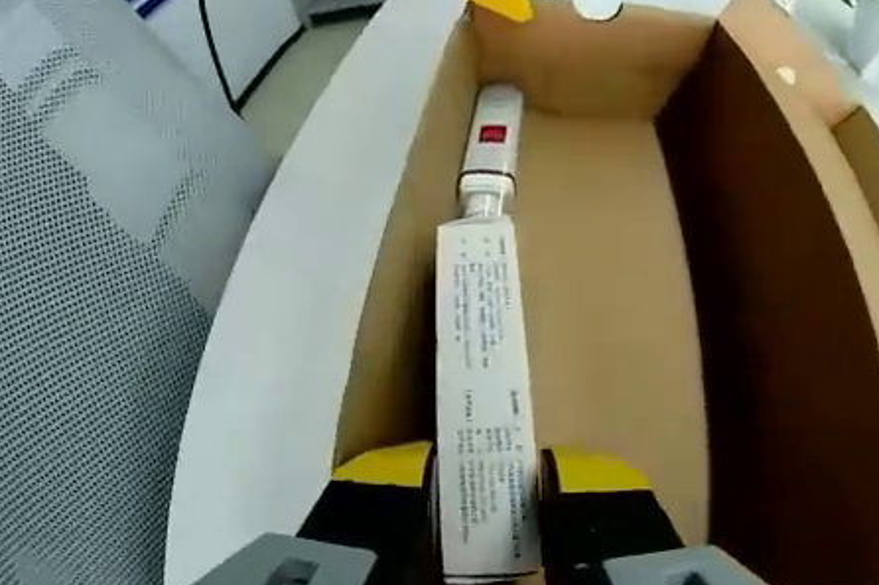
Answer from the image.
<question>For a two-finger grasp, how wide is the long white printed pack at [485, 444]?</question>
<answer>About 2.5 cm, judging by the image.</answer>
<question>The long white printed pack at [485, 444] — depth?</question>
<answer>10.3 cm or so.</answer>
